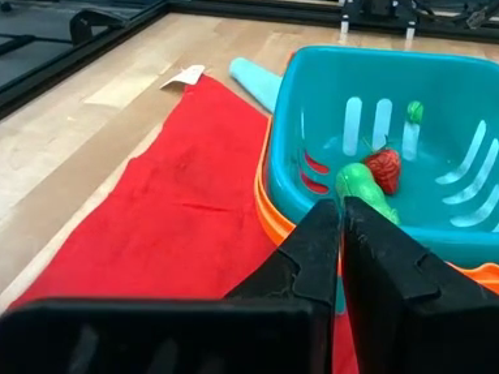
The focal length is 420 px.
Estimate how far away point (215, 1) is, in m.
0.746
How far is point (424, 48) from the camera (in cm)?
63.6
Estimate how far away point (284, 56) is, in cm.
57.3
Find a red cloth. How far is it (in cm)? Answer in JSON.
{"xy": [171, 241], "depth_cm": 27.3}
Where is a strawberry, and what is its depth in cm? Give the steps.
Location: (382, 160)
Edges: (376, 152), (398, 186)
Size in the image = sqrt((398 - 376)**2 + (186 - 152)**2) = 40 px
True size ~ 3.1 cm
Distance from the camera = focal length * true size / size in the image = 420 * 3.1 / 40 = 32.5 cm
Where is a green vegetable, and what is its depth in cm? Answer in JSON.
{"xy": [356, 184], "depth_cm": 29.0}
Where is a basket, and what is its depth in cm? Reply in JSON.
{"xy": [495, 202], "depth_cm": 28.8}
